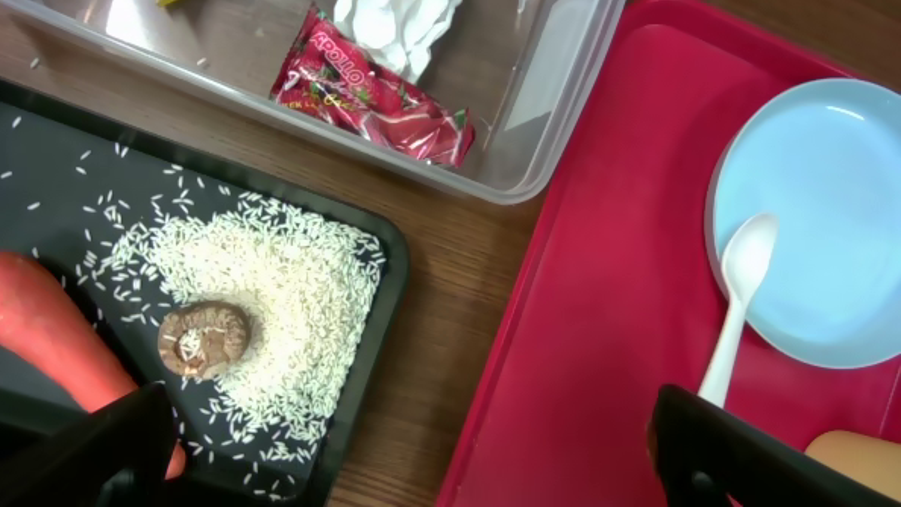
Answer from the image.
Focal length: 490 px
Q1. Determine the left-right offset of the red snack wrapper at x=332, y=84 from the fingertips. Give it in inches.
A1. Best guess: 1.7 in to the left.

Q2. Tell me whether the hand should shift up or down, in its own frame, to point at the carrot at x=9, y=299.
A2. For pointing at the carrot at x=9, y=299, the required vertical shift in the gripper frame is down.

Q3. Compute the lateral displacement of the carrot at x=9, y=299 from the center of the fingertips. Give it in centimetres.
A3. About 20.4 cm to the left.

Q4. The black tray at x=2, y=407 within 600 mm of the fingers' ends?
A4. Yes

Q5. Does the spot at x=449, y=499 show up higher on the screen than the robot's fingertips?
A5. No.

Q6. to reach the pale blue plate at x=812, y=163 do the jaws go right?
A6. Yes

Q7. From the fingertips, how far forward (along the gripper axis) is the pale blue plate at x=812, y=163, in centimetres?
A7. 24.8 cm in the pointing direction.

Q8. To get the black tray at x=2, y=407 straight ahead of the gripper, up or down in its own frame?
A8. In the tool frame, the vertical direction toward the black tray at x=2, y=407 is down.

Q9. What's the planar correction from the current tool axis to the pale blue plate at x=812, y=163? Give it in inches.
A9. You'd move 10.6 in to the right and 1.1 in down.

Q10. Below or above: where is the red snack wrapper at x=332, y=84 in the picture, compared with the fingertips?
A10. In the picture, the red snack wrapper at x=332, y=84 is above the fingertips.

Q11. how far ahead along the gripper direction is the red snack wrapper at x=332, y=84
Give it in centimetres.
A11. Roughly 19.4 cm.

